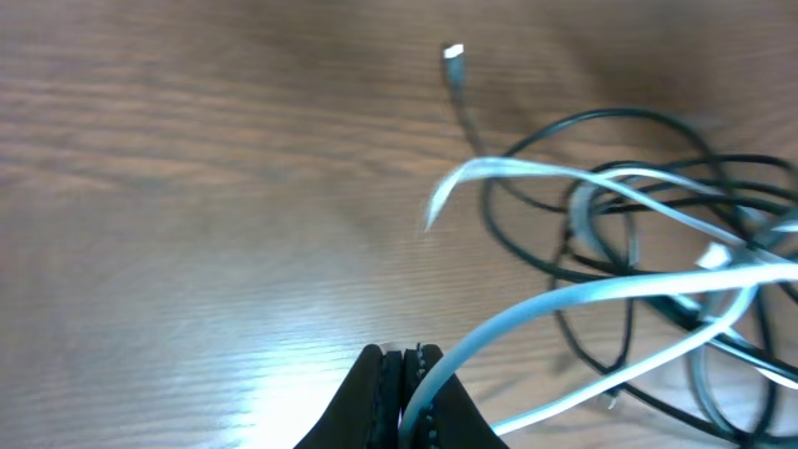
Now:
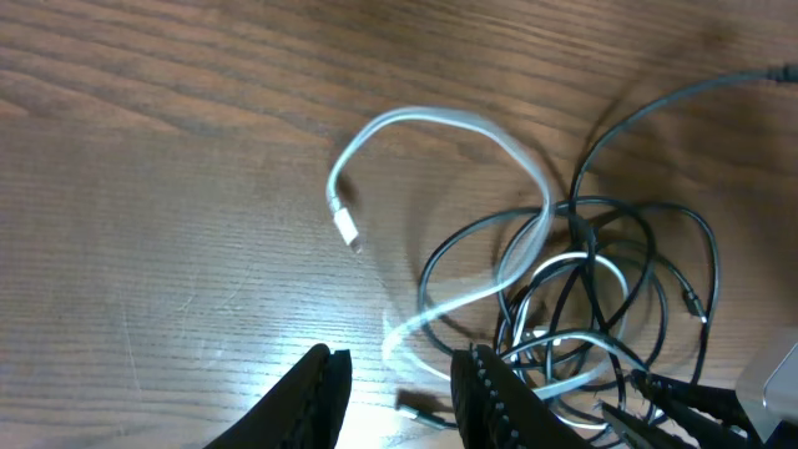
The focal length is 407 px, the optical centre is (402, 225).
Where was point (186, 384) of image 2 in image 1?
[152, 415]
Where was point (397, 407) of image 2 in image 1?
hidden
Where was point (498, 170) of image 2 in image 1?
[404, 179]
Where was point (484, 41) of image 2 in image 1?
[372, 77]
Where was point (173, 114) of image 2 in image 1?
[112, 173]
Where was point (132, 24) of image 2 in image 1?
[67, 104]
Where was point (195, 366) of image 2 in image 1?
[158, 396]
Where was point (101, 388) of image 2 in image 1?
[69, 433]
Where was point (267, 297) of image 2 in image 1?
[217, 321]
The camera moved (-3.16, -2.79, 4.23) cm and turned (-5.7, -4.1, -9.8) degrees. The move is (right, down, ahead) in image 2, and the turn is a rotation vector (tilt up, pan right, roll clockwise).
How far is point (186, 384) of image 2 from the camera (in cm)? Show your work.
Match in image 1: (152, 415)
Lens distortion: small
Without the rotation = (152, 415) rotated by (5.7, 4.1, 9.8) degrees = (175, 322)
Shift in y = 322 - 384 = -62 px
Pixels from centre = 322 - 225 = 97 px
Depth = (focal length * move down - pixels from centre * move ahead) / shift = (407 * (-2.79) - 97 * 4.23) / (-62) = (-1135.53 - 410.31) / (-62) = -1545.84 / (-62) = 24.9 cm
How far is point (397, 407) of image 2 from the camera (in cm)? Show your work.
Match in image 1: hidden, so can't triangulate
Depth ~ 28.3 cm
